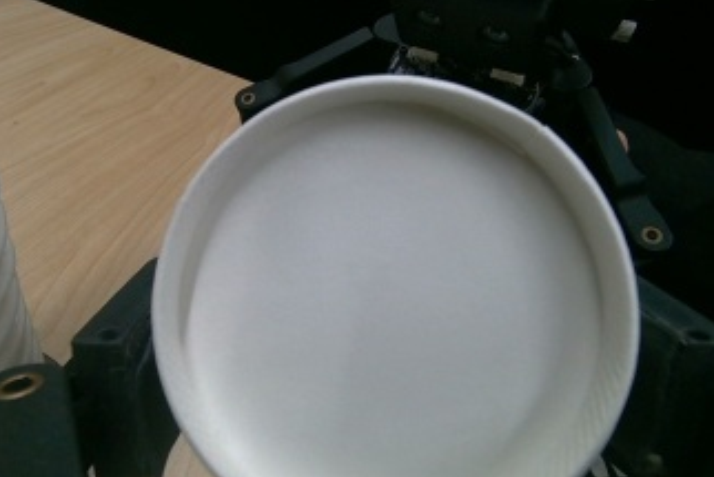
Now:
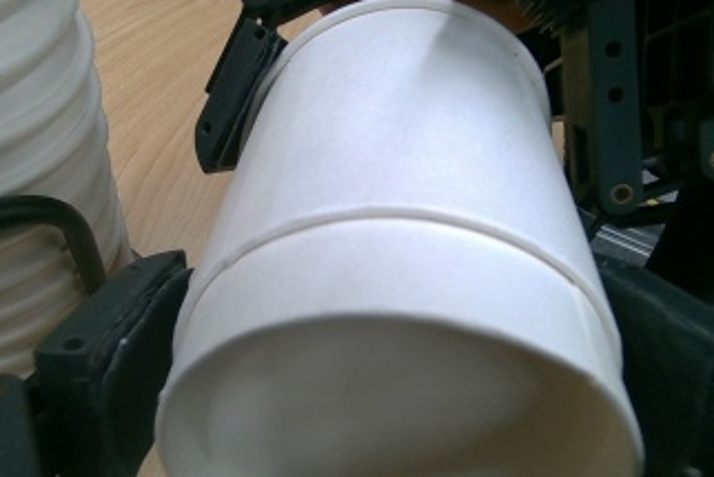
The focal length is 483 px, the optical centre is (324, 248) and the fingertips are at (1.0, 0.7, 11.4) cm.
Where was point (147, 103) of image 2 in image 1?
[91, 208]
